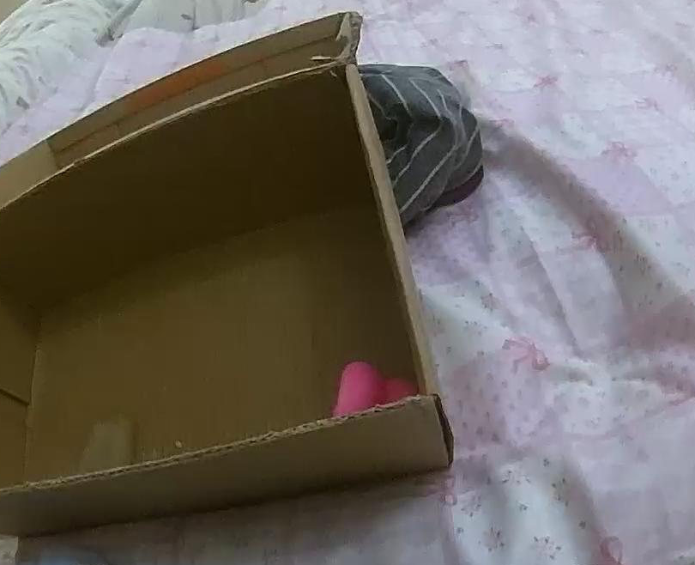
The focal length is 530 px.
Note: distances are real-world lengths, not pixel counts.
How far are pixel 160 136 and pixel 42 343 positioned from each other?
0.192m

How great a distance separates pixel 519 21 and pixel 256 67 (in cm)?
33.5

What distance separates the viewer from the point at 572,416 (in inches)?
8.58

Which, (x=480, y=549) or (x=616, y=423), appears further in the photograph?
(x=616, y=423)

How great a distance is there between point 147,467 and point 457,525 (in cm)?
12.2

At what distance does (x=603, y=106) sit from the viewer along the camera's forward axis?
14.50 inches

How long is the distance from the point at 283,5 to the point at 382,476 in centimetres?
82.1

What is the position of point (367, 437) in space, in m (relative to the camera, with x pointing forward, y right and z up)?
(0.168, 0.007, -0.051)

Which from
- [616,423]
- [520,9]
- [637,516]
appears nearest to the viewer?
[637,516]

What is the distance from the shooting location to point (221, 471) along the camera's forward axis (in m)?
0.175

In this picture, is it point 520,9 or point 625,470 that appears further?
point 520,9

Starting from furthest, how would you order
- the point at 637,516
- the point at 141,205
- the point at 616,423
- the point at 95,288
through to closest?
the point at 95,288 → the point at 141,205 → the point at 616,423 → the point at 637,516

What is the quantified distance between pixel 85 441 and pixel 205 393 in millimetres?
90

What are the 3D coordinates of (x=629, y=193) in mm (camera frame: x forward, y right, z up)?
(288, 168, 64)

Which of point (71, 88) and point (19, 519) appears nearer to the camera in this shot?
point (19, 519)

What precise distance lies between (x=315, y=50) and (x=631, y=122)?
247 mm

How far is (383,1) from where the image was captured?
0.733 meters

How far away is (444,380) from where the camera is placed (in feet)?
0.827

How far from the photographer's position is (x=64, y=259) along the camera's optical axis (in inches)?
12.82

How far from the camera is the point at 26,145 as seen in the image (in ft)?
1.970

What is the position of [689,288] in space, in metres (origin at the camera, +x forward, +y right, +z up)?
(0.233, 0.174, 0.008)

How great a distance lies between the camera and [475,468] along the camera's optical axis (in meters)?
0.213

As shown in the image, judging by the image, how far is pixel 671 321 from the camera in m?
0.231
